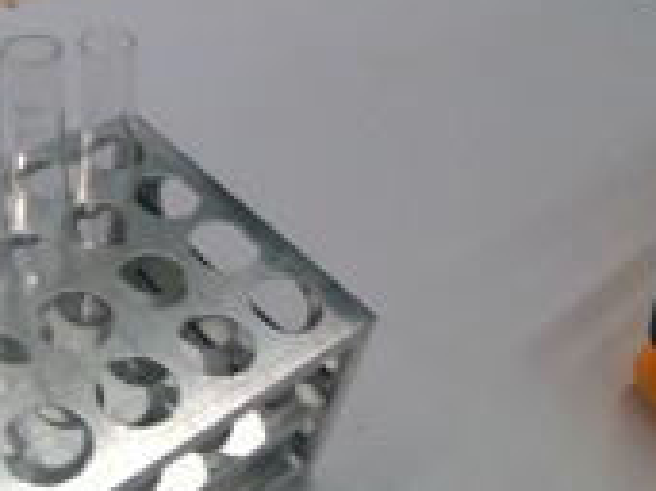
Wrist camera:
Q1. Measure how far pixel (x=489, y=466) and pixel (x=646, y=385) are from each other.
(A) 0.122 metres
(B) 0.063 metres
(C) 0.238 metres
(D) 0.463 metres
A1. (B)

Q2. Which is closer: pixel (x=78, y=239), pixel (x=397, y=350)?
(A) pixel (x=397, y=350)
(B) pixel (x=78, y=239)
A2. (B)

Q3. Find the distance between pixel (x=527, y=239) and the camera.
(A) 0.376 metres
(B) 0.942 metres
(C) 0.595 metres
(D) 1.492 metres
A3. (A)

